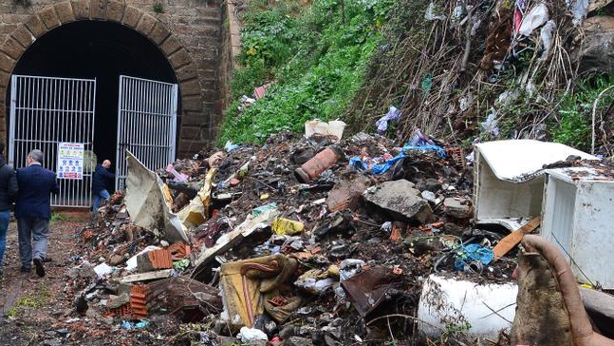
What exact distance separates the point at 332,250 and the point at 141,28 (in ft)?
34.6

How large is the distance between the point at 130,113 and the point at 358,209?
9432mm

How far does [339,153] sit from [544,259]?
472cm

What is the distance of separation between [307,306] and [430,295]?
1.21 meters

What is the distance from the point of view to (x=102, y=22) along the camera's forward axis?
15.5m

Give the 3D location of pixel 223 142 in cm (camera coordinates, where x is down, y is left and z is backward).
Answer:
(-49, 133, -1356)

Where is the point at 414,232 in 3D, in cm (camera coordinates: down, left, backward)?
(39, -69, -570)

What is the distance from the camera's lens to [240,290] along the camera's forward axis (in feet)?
17.4

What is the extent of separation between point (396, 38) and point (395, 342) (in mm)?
6651

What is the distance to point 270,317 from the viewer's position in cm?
527

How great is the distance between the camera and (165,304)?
5806 millimetres

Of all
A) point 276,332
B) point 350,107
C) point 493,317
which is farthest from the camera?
point 350,107

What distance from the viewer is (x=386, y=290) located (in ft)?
15.3

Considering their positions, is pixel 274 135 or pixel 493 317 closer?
pixel 493 317

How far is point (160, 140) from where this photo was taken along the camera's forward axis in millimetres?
15484

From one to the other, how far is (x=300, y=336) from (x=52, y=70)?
14924 mm

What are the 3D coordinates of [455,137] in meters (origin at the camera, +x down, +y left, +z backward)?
(-0.33, -1.36, -8.17)

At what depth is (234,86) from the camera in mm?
14664

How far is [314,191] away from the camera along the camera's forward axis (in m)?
7.29

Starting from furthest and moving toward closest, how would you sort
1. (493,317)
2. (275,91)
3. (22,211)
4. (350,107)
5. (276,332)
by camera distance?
(275,91) → (350,107) → (22,211) → (276,332) → (493,317)

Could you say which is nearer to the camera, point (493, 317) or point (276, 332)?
point (493, 317)

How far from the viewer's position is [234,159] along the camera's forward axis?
33.0 ft

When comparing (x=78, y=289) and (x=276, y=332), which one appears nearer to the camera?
(x=276, y=332)
